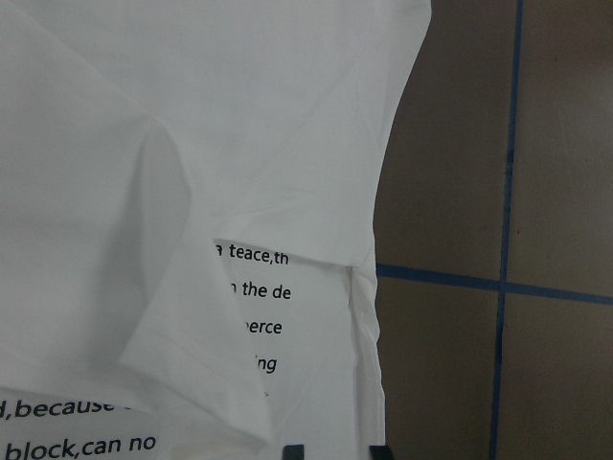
d(the surface at (213,276), the surface at (520,214)) = 33.2 cm
the surface at (520,214) depth = 45.2 cm
camera depth of the surface at (421,303) = 37.0 cm
camera distance the surface at (561,101) minus the surface at (46,263) = 28.2 cm
the surface at (109,146) range from camera = 24.3 cm
estimated depth of the surface at (213,276) = 27.0 cm
